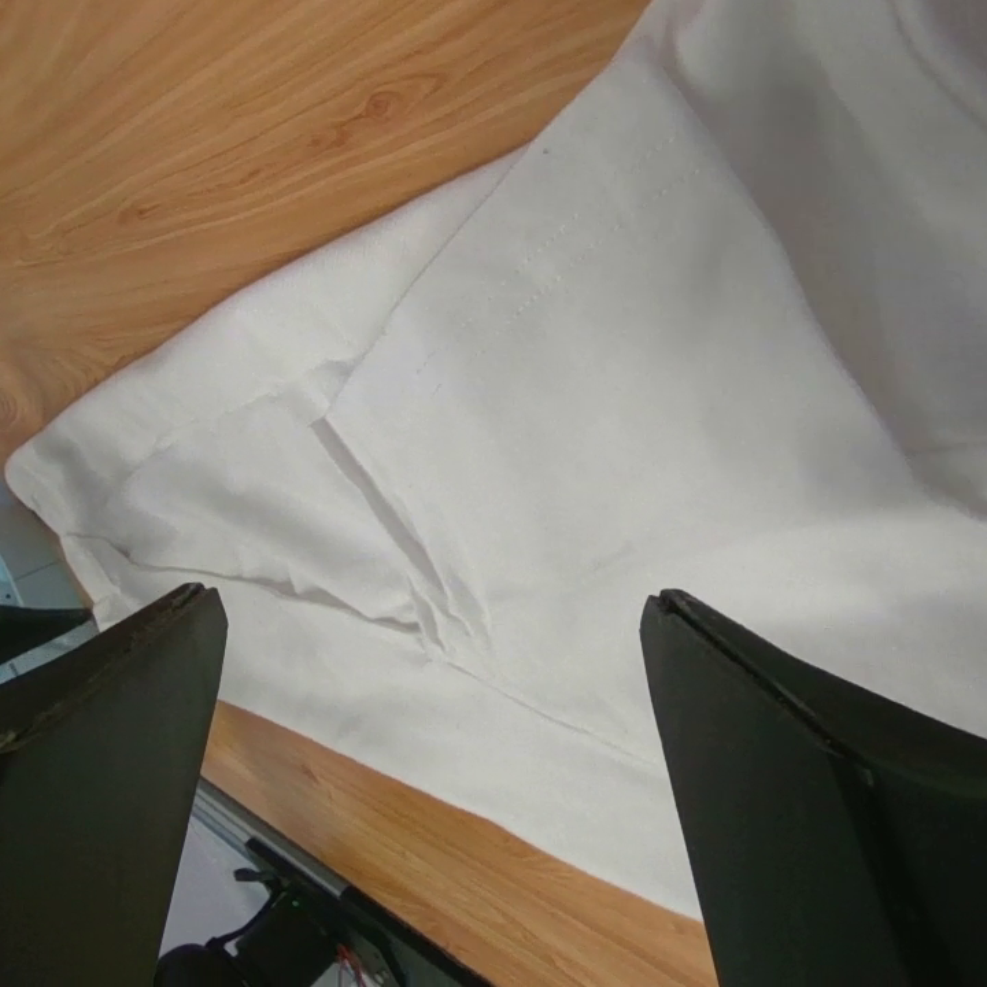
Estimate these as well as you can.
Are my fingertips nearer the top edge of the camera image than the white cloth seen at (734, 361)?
no

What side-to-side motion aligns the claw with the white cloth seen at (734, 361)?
2.3in right

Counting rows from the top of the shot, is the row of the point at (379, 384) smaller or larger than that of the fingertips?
smaller

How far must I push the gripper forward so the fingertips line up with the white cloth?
1.8in

